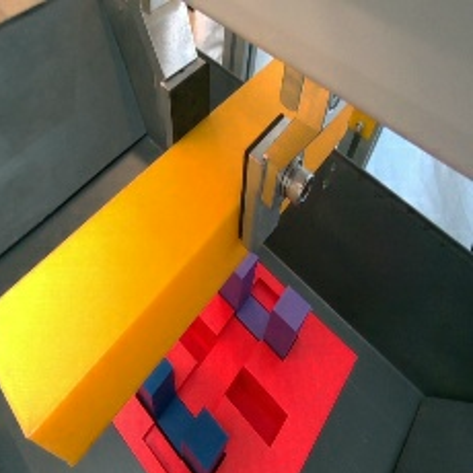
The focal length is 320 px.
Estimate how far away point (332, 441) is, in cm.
38.6
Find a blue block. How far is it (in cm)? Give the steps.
Pixel: (204, 441)
Endpoints: (185, 436), (220, 456)
Span in the image = √((220 - 185)² + (456 - 436)²) = 40 px
Actual span ≈ 3.4 cm
Depth = focal length · actual span / span in the image = 320 · 3.4 / 40 = 27.2 cm
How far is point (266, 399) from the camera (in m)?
0.37
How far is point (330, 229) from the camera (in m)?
0.41
